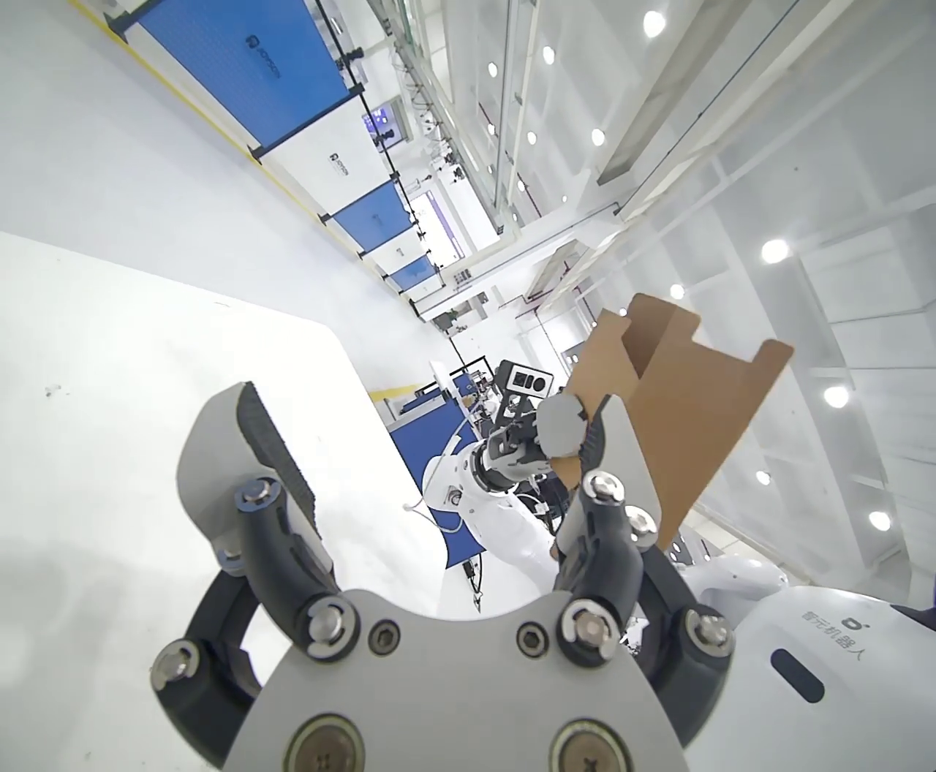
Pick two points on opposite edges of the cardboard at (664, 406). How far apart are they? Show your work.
Physical span ≈ 14.2 cm
Edge pixels: (579, 353), (731, 449)
Apparent span = sqrt((731 - 579)^2 + (449 - 353)^2) = 180 px
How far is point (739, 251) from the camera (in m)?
4.013
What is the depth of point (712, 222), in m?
4.151
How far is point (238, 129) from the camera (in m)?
2.699
